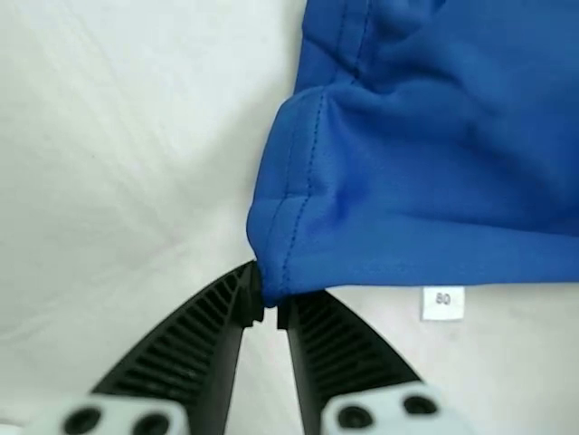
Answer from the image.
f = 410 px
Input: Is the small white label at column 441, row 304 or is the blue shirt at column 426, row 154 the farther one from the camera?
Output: The small white label.
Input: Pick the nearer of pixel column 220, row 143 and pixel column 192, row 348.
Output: Pixel column 192, row 348.
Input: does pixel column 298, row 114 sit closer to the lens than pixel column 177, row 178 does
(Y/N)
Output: Y.
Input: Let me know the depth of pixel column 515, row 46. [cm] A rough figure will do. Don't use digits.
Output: Fourteen centimetres.
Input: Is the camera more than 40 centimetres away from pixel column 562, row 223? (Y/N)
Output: N.
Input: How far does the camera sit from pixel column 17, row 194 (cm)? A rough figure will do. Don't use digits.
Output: Seventeen centimetres.
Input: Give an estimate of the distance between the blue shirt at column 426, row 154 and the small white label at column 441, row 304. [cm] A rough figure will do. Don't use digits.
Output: Seven centimetres.
